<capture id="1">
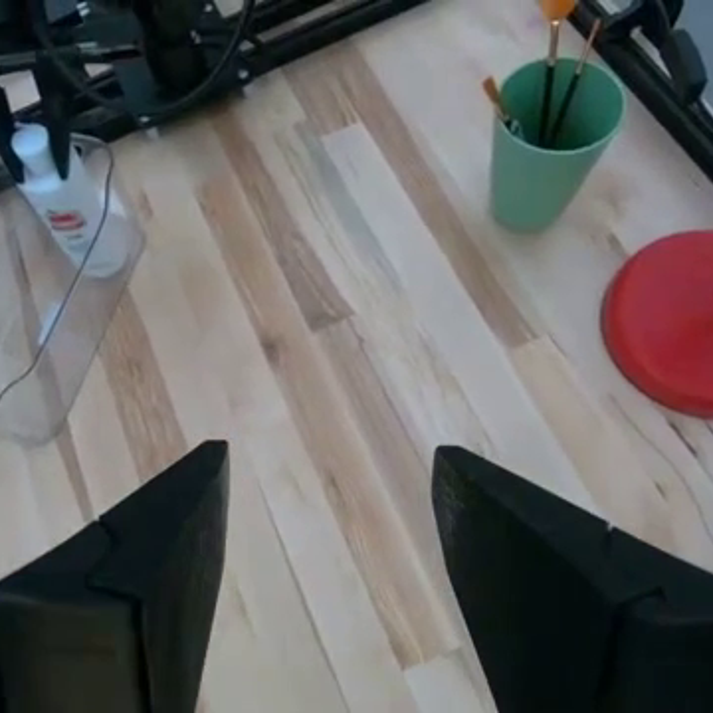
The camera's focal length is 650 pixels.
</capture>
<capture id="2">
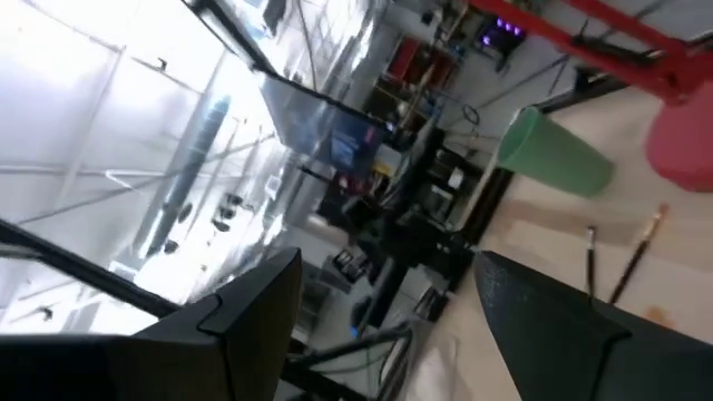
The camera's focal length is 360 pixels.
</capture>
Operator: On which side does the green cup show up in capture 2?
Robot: Right
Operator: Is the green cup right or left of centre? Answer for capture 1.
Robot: Right
